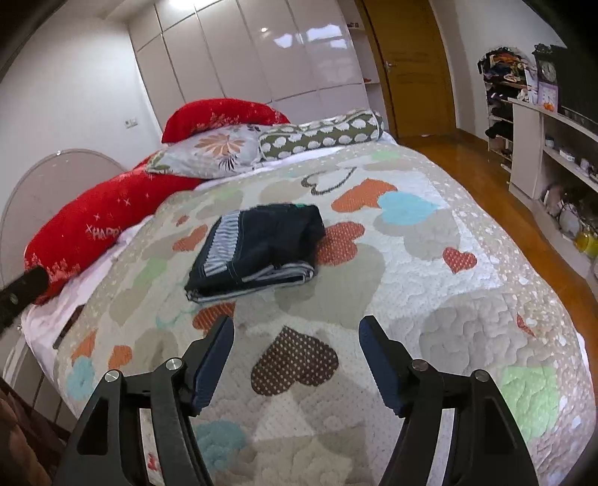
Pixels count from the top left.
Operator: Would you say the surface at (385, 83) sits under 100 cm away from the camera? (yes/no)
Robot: no
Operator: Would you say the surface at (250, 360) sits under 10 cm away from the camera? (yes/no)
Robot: no
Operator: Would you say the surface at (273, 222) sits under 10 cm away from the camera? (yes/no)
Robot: no
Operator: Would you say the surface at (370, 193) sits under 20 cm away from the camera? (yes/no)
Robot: no
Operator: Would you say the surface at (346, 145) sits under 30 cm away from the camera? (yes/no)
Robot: no
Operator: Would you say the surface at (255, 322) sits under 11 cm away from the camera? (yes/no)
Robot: no
